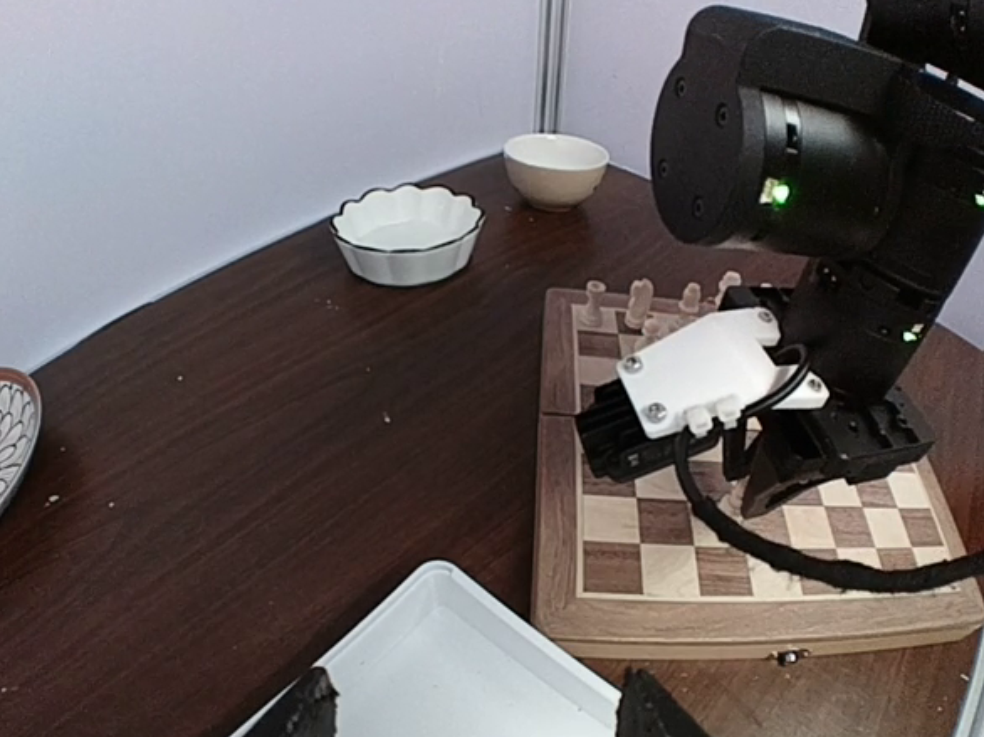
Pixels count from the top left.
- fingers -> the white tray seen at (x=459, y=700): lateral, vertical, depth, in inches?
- 0.3 inches left; 5.5 inches down; 4.0 inches forward.
